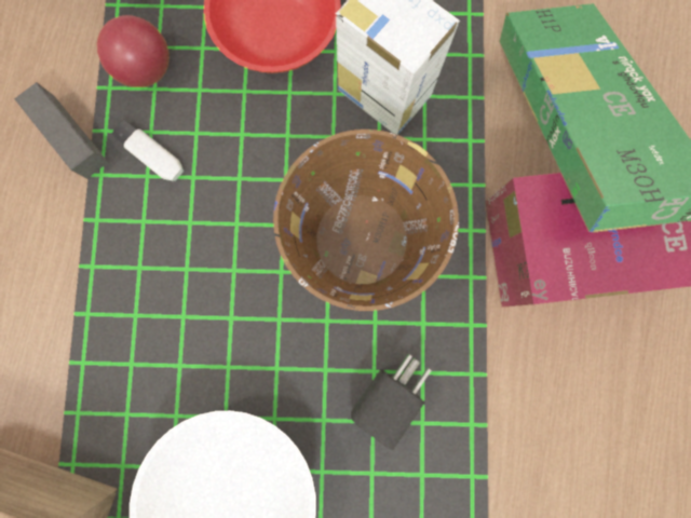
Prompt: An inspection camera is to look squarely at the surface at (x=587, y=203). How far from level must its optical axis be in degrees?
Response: Approximately 0°.

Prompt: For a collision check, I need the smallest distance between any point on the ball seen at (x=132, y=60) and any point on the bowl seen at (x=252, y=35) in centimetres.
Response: Approximately 3 cm.

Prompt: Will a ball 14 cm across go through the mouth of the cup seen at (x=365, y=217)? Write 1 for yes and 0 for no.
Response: 0

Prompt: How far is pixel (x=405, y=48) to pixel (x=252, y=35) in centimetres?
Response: Approximately 13 cm.

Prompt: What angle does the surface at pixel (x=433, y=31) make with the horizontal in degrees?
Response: Approximately 0°.

